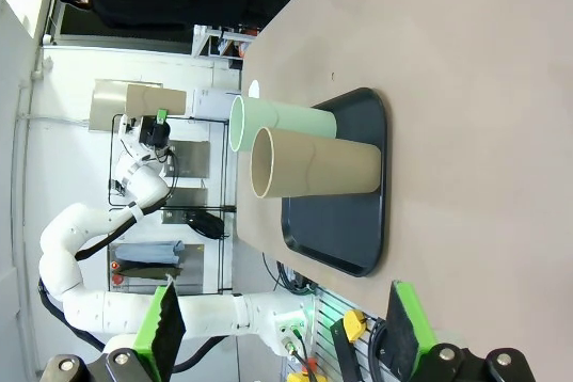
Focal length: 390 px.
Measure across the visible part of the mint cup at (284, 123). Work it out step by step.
Actual size ≈ 16.9 cm
Opposite edges: (229, 123), (335, 123)
Apparent size = 335 − 229 = 106 px
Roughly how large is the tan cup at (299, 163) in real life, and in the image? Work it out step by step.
Actual size ≈ 16.8 cm
Opposite edges: (251, 163), (381, 163)
Apparent size = 381 − 251 = 130 px
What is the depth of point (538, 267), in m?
0.271
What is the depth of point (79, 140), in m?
3.850
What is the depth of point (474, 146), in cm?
34.9
